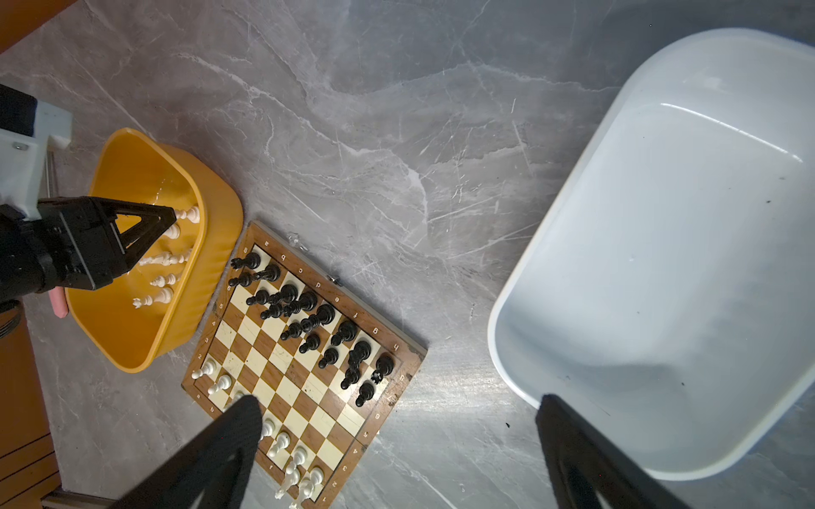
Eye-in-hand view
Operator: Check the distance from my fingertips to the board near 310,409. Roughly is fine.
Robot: 28 cm
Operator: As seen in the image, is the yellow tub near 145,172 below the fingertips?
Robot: No
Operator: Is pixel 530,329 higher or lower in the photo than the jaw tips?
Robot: Higher
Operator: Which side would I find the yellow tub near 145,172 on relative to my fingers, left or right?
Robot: Left
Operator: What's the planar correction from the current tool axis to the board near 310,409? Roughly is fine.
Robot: 10 cm left / 21 cm down
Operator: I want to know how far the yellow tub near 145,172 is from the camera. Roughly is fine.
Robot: 35 cm
